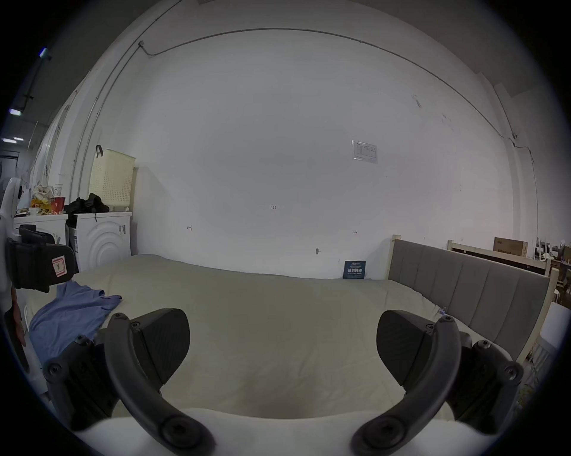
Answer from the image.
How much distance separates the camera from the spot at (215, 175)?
~115.2 cm

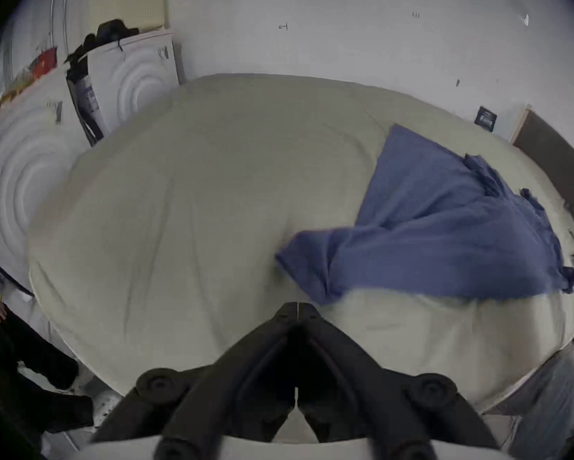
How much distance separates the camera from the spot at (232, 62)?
~81.2 cm

